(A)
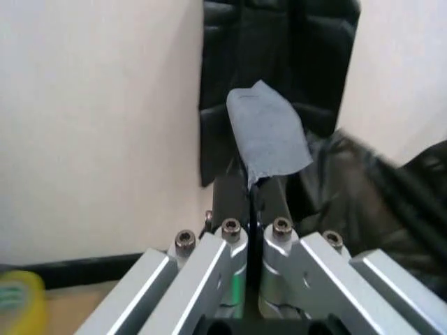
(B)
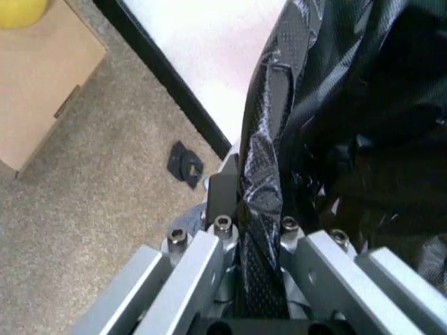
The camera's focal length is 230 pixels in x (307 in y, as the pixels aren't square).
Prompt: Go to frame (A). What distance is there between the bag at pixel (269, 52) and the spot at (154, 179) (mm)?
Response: Roughly 293 millimeters.

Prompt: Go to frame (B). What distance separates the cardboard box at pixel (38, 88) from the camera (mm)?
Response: Roughly 285 millimeters.

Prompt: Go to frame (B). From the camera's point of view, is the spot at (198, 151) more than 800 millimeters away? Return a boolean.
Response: False

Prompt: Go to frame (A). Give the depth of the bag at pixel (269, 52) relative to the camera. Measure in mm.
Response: Roughly 396 millimeters.

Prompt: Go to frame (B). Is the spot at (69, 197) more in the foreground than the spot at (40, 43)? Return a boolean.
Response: False

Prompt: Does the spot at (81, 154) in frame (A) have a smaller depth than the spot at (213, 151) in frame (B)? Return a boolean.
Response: True

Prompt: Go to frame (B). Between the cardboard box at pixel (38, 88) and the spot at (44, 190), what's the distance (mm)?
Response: Roughly 110 millimeters.

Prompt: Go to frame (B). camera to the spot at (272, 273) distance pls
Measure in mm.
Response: Roughly 87 millimeters.

